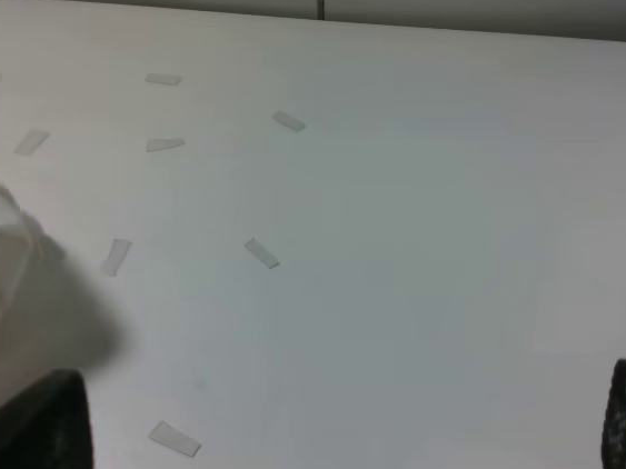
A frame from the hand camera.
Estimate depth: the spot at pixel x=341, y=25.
663 mm
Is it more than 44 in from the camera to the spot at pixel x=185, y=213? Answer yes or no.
no
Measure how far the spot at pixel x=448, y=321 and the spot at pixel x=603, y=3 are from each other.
383 mm
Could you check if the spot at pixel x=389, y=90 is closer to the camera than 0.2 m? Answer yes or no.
no
